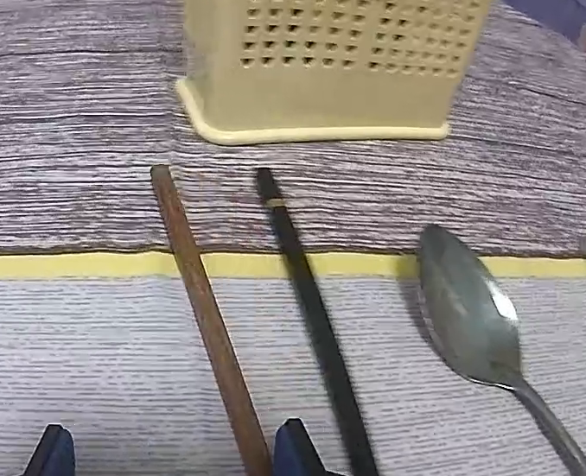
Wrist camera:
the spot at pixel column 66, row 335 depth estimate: 141 mm
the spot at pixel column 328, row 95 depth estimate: 230 mm
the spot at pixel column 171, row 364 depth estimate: 142 mm
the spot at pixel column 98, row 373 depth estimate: 135 mm
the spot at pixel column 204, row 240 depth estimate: 181 mm
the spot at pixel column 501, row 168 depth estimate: 263 mm
